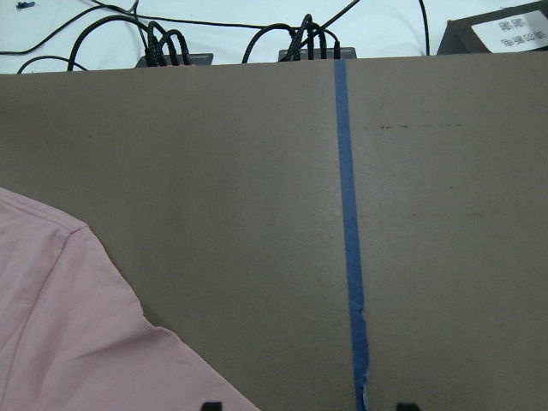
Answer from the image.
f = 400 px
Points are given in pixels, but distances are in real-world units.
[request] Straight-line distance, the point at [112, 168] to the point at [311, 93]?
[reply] 0.18 metres
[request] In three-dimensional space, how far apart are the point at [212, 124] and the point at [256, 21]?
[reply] 0.28 metres
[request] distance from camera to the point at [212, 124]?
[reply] 0.34 metres
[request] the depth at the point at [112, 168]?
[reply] 0.32 metres
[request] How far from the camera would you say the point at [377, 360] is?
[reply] 0.24 metres
